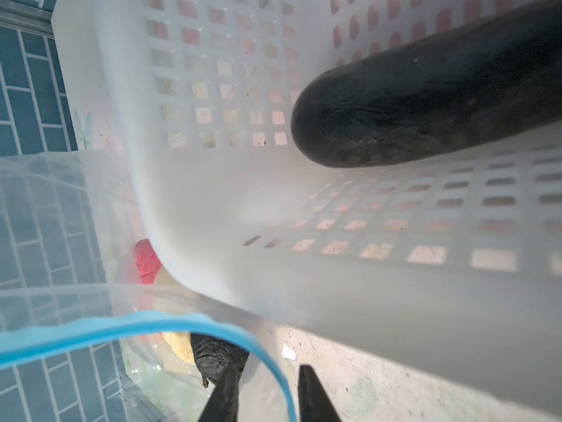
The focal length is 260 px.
Report the point-to-point distance between the dark aubergine seen at (449, 88) and the spot at (166, 20).
[A] 4.3in [B] 6.5in
A

Report the point-to-point distance between the spot at (422, 392) and the spot at (378, 72).
[A] 6.3in [B] 22.8in [C] 3.3in [D] 12.0in
A

Report the point-to-point distance between the spot at (149, 145) and the spot at (468, 127).
[A] 4.6in [B] 8.5in [C] 2.5in
A

Report the point-to-point distance between the spot at (291, 23) and the spot at (425, 6).
[A] 2.5in [B] 5.4in
A

How much depth separates the spot at (166, 20) from the spot at (422, 392)?
[A] 0.7in [B] 1.5in
B

